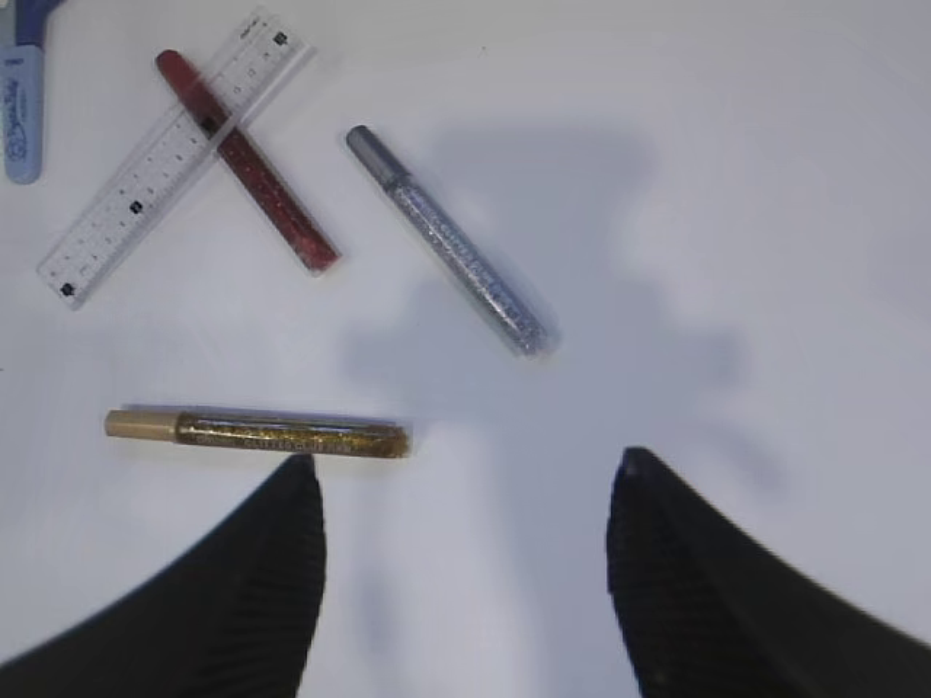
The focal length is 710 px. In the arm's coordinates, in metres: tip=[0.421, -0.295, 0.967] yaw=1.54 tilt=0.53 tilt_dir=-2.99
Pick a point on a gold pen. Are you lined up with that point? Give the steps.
Gold pen: at (256, 432)
Where the gripper would land: (499, 422)
Offset right in the image ~ -0.101 m
Offset up in the image ~ -0.004 m
Image right, in the arm's axes = (cos(yaw), sin(yaw)) = (cos(1.54), sin(1.54)) = (0.031, 1.000)
Image up, in the arm's axes = (-sin(yaw), cos(yaw)) = (-1.000, 0.031)
Move = offset right * image right + offset up * image up = -0.101 * (0.031, 1.000) + (-0.004) * (-1.000, 0.031) = (0.001, -0.101) m
Target = tip + move = (0.421, -0.295) + (0.001, -0.101) = (0.422, -0.396) m
Length of the move = sqrt(0.001**2 + (-0.101)**2) = 0.101 m
Lined up (within 0.02 m)? 0.101 >= 0.02, so no
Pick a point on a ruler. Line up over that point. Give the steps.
Ruler: at (175, 153)
Where the gripper would land: (499, 422)
Offset right in the image ~ -0.147 m
Offset up in the image ~ 0.122 m
Image right, in the arm's axes = (cos(yaw), sin(yaw)) = (cos(1.54), sin(1.54)) = (0.031, 1.000)
Image up, in the arm's axes = (-sin(yaw), cos(yaw)) = (-1.000, 0.031)
Move = offset right * image right + offset up * image up = -0.147 * (0.031, 1.000) + 0.122 * (-1.000, 0.031) = (-0.127, -0.143) m
Target = tip + move = (0.421, -0.295) + (-0.127, -0.143) = (0.294, -0.438) m
Length of the move = sqrt((-0.127)**2 + (-0.143)**2) = 0.191 m
Already lined up (within 0.02 m)? 0.191 >= 0.02, so no
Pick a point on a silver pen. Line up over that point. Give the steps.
Silver pen: at (453, 242)
Where the gripper would land: (499, 422)
Offset right in the image ~ -0.019 m
Offset up in the image ~ 0.076 m
Image right, in the arm's axes = (cos(yaw), sin(yaw)) = (cos(1.54), sin(1.54)) = (0.031, 1.000)
Image up, in the arm's axes = (-sin(yaw), cos(yaw)) = (-1.000, 0.031)
Move = offset right * image right + offset up * image up = -0.019 * (0.031, 1.000) + 0.076 * (-1.000, 0.031) = (-0.077, -0.017) m
Target = tip + move = (0.421, -0.295) + (-0.077, -0.017) = (0.344, -0.312) m
Length of the move = sqrt((-0.077)**2 + (-0.017)**2) = 0.079 m
Already lined up (within 0.02 m)? 0.079 >= 0.02, so no
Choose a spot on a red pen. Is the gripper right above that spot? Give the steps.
Red pen: at (248, 162)
Where the gripper would land: (499, 422)
Offset right in the image ~ -0.112 m
Offset up in the image ~ 0.116 m
Image right, in the arm's axes = (cos(yaw), sin(yaw)) = (cos(1.54), sin(1.54)) = (0.031, 1.000)
Image up, in the arm's axes = (-sin(yaw), cos(yaw)) = (-1.000, 0.031)
Move = offset right * image right + offset up * image up = -0.112 * (0.031, 1.000) + 0.116 * (-1.000, 0.031) = (-0.119, -0.108) m
Target = tip + move = (0.421, -0.295) + (-0.119, -0.108) = (0.302, -0.403) m
Length of the move = sqrt((-0.119)**2 + (-0.108)**2) = 0.161 m
Lined up (within 0.02 m)? 0.161 >= 0.02, so no
